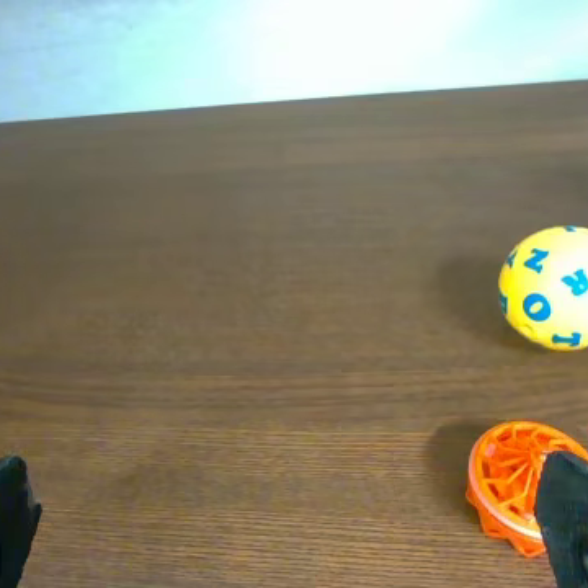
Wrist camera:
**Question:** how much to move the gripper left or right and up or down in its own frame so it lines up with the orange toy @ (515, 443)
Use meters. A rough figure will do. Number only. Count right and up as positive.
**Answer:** (+0.10, -0.08)

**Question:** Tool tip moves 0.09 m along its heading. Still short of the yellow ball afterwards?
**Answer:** yes

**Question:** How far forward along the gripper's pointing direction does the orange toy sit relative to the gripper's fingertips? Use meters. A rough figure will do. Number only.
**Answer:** 0.11

